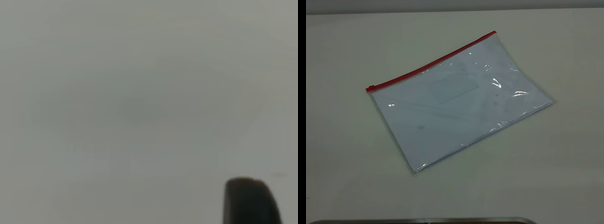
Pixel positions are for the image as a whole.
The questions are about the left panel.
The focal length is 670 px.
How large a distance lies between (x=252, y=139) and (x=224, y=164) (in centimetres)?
2.9

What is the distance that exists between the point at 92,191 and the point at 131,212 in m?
0.032

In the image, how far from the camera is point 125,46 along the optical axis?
52.0 cm

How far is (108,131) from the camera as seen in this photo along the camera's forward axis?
0.495 metres

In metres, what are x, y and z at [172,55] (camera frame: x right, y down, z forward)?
(0.019, -0.044, 0.517)

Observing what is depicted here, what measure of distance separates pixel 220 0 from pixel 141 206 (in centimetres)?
17.9

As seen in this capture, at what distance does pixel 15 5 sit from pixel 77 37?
2.34 inches

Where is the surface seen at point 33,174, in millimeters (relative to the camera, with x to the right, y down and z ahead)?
(-83, 45, 484)

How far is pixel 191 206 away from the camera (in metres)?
0.473

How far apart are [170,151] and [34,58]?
13.0cm

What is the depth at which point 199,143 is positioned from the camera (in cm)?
49.0

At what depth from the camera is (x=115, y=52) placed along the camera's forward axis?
20.40 inches

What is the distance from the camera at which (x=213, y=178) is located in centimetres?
48.0

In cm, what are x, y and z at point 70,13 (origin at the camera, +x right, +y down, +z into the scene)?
(-6.3, -7.9, 53.2)

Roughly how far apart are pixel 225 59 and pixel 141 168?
0.355 ft

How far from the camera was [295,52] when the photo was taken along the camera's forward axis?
0.515 m

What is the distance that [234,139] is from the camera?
491mm

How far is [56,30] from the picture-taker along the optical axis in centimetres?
52.6
